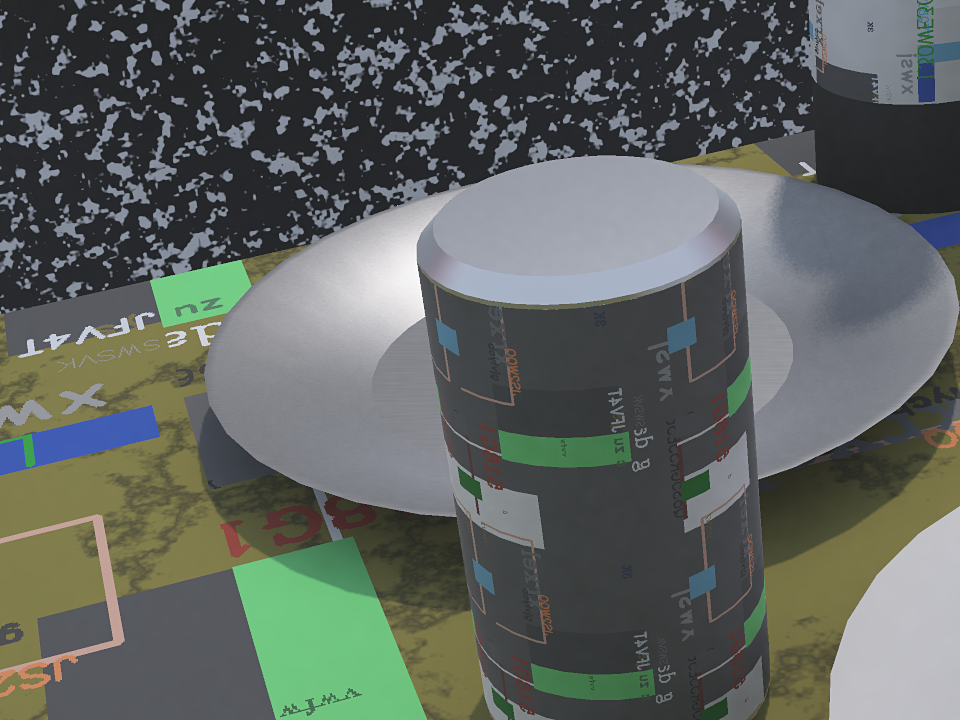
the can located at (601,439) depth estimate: 36.6 cm.
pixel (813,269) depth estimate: 59.1 cm.
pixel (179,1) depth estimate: 91.5 cm.
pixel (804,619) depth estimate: 45.1 cm.
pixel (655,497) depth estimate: 37.4 cm.
